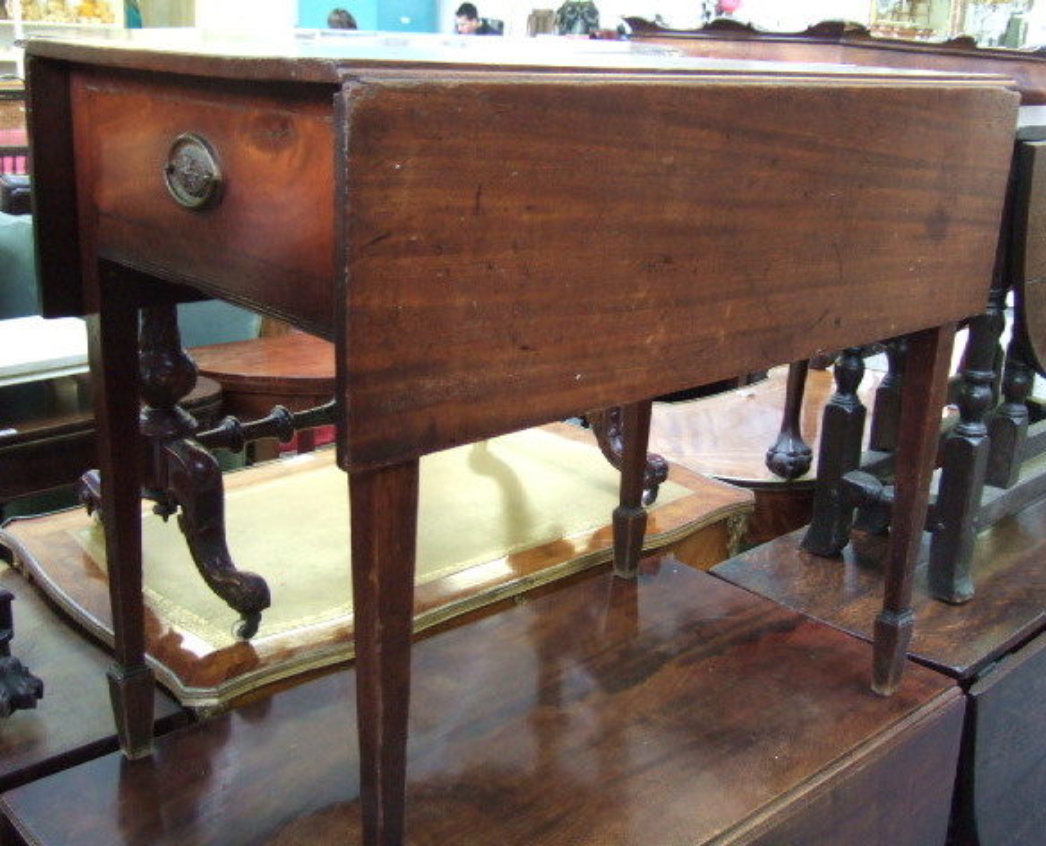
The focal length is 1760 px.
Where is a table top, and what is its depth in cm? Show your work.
Position in the image: (398, 51)
Edge pixels: (25, 43), (950, 72)
Size in pixels = sqrt((950 - 25)^2 + (72 - 43)^2) = 925 px
Real size ≈ 95.0 cm
Depth = focal length * real size / size in pixels = 1760 * 95.0 / 925 = 180.8 cm
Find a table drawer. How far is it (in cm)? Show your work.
Position in the image: (248, 198)
Edge pixels: (74, 103), (334, 258)
Size in pixels = sqrt((334 - 74)^2 + (258 - 103)^2) = 303 px
Real size ≈ 29.6 cm
Depth = focal length * real size / size in pixels = 1760 * 29.6 / 303 = 171.9 cm
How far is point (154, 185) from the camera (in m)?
1.81
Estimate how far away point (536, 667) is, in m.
2.49
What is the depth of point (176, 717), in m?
2.33
